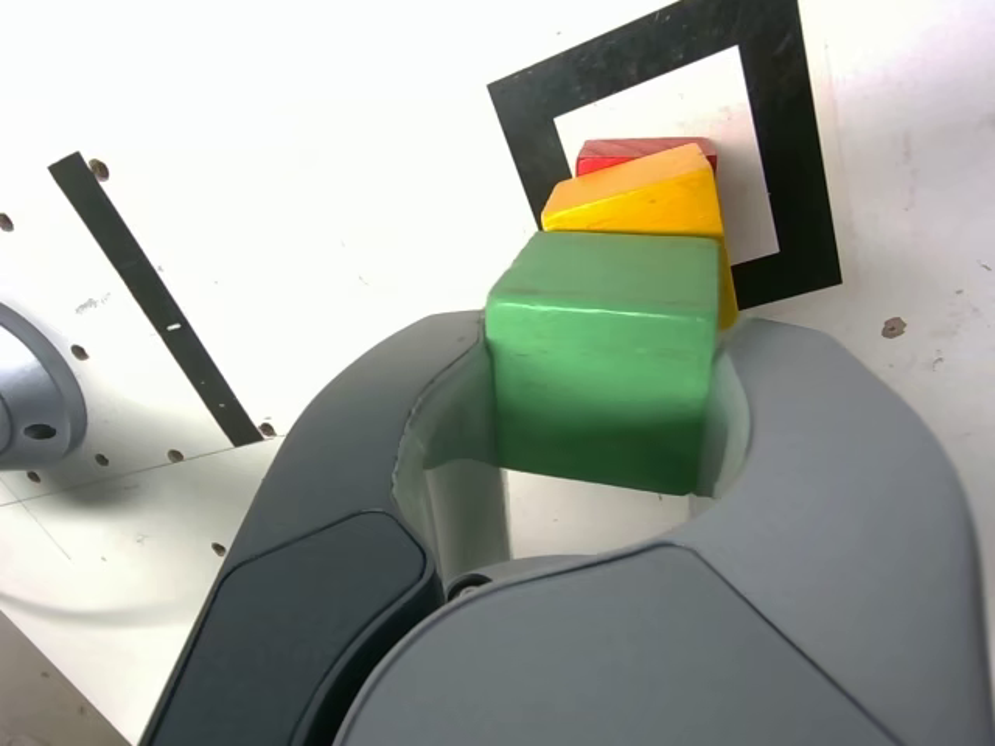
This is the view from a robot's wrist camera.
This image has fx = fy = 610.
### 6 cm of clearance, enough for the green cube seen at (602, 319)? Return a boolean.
True

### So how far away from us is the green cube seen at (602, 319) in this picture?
Approximately 0.099 m.

